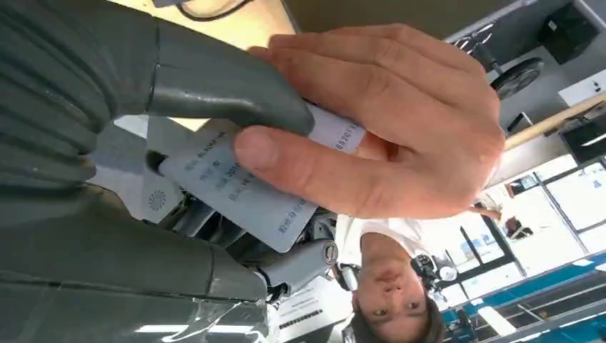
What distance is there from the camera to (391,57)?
0.115 m

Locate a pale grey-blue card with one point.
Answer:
(235, 192)
